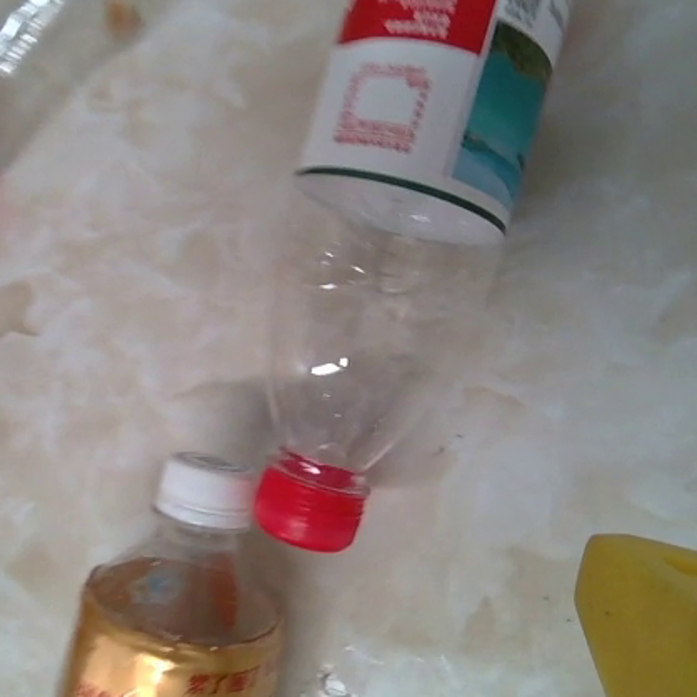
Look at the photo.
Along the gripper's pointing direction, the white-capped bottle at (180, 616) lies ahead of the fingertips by 6.2 centimetres.
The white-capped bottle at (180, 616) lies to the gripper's left.
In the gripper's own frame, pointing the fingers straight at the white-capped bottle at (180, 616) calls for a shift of 2.4 centimetres left and 8.4 centimetres down.
